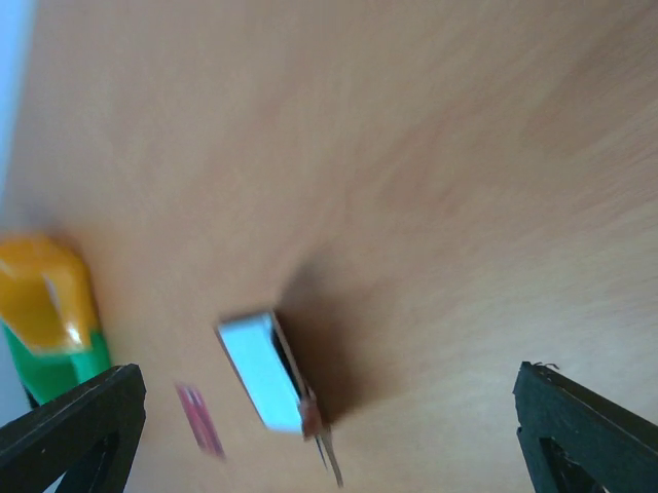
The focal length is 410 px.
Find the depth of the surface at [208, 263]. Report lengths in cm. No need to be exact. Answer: 34cm
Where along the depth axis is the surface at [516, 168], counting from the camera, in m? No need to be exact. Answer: 0.17m
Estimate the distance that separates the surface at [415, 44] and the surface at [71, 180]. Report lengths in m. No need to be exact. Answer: 0.45m
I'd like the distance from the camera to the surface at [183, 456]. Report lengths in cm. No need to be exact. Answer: 52cm
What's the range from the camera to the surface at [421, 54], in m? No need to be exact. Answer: 0.18m
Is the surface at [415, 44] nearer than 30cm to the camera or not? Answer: yes
